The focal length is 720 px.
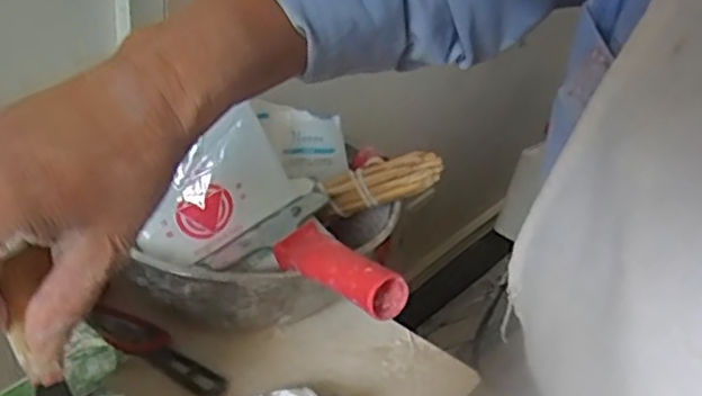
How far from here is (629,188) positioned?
7.85 inches

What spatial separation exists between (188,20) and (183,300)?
242 millimetres

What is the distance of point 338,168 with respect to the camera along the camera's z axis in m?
0.599

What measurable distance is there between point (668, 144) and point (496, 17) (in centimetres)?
20.2

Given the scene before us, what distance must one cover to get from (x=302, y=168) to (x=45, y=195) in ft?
1.156

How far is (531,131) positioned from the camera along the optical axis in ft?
4.443

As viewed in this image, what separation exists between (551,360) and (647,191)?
2.47 inches

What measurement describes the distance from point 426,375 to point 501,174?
928 millimetres

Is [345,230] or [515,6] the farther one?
[345,230]

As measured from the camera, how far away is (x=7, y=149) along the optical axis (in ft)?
0.830

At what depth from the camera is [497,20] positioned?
37.8 centimetres

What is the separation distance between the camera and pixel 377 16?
0.343 m

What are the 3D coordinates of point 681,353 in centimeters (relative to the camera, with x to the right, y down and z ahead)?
(8.2, 3.9, 17.8)

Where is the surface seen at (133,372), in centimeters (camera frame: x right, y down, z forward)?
(-15.0, 12.1, 49.4)

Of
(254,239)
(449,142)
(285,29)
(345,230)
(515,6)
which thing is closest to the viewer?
(285,29)

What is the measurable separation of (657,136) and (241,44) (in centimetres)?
17.4

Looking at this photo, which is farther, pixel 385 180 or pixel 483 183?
pixel 483 183

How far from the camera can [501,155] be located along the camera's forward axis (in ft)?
4.469

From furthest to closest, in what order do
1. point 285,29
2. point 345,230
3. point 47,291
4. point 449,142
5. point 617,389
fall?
1. point 449,142
2. point 345,230
3. point 285,29
4. point 47,291
5. point 617,389

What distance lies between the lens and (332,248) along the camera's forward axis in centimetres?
45.0

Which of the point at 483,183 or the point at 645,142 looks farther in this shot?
the point at 483,183

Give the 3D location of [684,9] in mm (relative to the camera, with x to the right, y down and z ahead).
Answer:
(89, -50, 191)

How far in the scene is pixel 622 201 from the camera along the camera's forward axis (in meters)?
0.200
